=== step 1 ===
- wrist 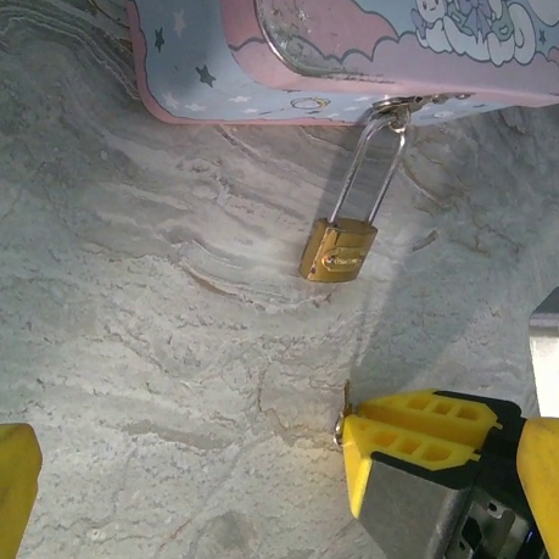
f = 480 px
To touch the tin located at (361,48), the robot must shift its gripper 2.1 cm to the right, 7.0 cm up and 6.5 cm forward.
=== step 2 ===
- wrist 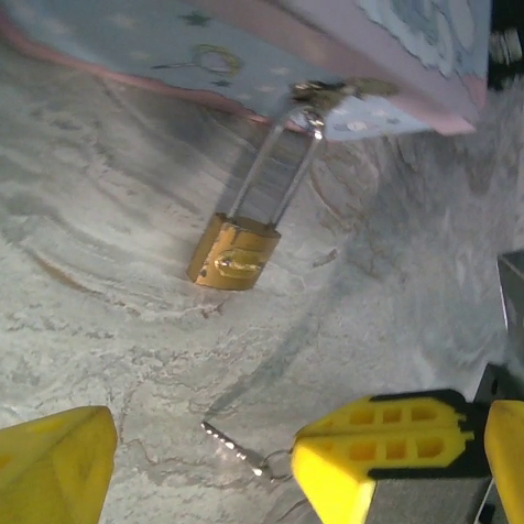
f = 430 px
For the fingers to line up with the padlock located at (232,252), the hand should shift 2.3 cm to the left.
